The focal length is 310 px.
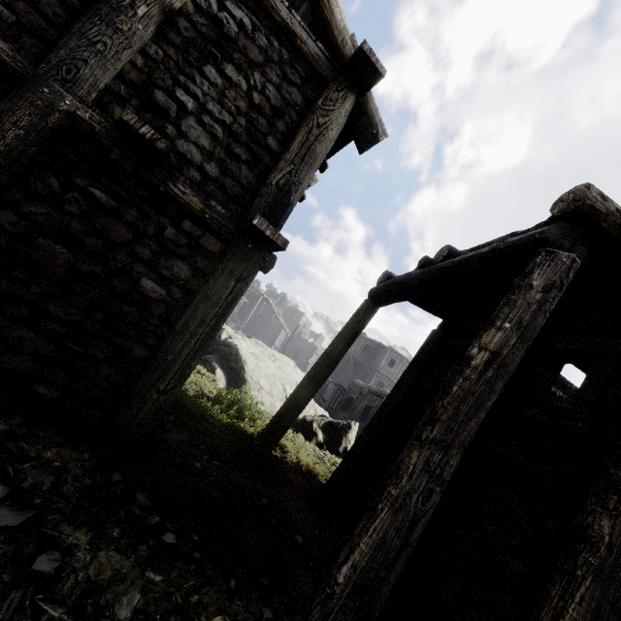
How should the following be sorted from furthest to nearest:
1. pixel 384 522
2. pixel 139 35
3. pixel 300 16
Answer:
1. pixel 300 16
2. pixel 139 35
3. pixel 384 522

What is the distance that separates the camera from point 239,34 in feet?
13.2

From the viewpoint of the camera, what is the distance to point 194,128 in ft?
12.5

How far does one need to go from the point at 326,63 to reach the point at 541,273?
4.08m

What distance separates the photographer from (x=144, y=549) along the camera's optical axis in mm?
2598

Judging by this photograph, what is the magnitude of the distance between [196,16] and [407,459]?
18.0ft

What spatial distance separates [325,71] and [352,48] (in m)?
0.61

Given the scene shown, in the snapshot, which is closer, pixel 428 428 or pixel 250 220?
pixel 428 428

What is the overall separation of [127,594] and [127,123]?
405cm

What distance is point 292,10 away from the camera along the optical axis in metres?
4.27

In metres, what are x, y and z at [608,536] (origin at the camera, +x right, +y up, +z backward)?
(2.77, -2.09, -2.88)

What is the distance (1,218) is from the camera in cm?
304

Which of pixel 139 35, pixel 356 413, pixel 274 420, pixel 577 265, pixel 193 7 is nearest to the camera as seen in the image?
pixel 577 265

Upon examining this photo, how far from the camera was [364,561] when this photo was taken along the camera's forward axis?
2441mm

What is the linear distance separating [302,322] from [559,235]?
61.5 m

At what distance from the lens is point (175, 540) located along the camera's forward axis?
2.79 m

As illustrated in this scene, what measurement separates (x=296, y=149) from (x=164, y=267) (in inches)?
93.0

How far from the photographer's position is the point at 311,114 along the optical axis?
14.5 feet

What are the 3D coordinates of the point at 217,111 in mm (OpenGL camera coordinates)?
(-1172, 2522, -3928)

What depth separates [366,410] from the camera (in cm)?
1672

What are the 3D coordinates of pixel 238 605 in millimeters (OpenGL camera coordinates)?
(-627, -2561, -2691)

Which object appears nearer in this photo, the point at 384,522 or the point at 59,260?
the point at 384,522

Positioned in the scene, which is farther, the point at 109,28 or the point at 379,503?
the point at 109,28
